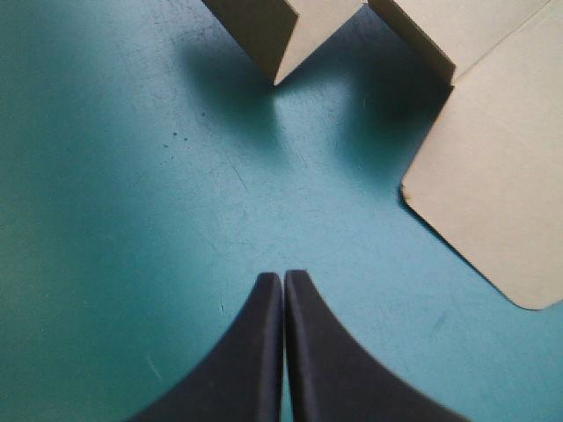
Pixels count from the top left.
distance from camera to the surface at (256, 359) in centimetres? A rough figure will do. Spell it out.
Eight centimetres
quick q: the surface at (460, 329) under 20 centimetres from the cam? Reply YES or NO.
NO
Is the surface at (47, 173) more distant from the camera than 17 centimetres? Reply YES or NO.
YES
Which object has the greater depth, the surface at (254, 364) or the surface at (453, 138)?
The surface at (453, 138)
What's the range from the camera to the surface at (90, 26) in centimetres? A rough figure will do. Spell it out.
Forty centimetres
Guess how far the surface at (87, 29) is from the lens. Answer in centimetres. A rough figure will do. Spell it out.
Forty centimetres
